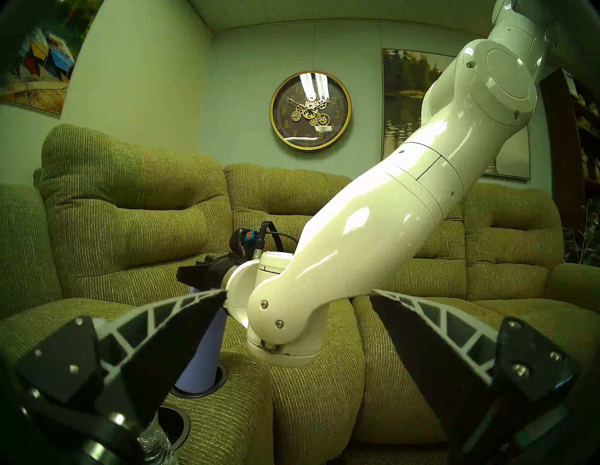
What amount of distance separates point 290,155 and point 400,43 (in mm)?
1203

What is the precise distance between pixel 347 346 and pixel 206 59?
229.0 cm

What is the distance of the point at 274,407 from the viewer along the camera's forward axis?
46.1 centimetres

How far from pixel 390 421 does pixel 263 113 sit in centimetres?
194.5

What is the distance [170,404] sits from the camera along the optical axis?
0.302 m

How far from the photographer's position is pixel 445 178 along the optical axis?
0.194m

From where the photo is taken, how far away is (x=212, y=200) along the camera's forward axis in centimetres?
98.2

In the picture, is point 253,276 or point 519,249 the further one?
point 519,249

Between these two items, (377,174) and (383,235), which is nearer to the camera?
(383,235)

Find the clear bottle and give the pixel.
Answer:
(155, 446)

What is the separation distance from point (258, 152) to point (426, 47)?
1.524 meters

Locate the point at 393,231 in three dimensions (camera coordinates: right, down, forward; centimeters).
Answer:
(7.7, 0.0, 18.2)

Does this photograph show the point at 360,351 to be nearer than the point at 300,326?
No

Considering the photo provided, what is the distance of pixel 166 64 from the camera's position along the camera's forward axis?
1.300 meters

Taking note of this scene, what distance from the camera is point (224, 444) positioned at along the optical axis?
251mm

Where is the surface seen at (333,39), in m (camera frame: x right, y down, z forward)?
(0.273, -1.489, 1.572)

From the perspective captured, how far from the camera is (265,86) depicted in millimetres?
1695

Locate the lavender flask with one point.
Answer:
[199, 354]

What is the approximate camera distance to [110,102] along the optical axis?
961mm
